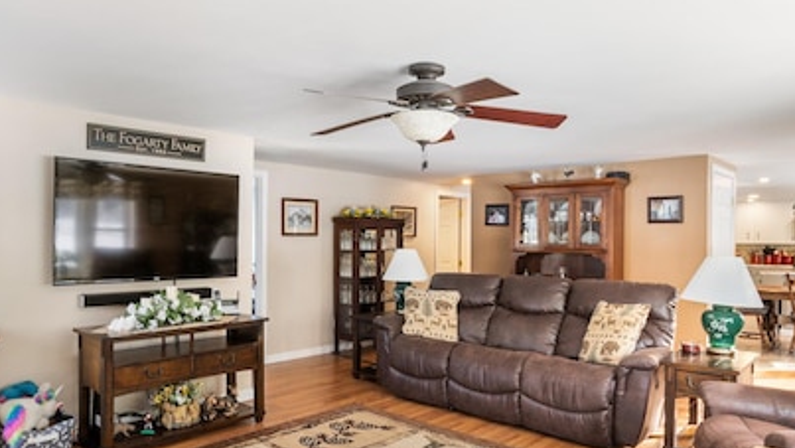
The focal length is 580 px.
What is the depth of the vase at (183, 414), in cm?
402.7
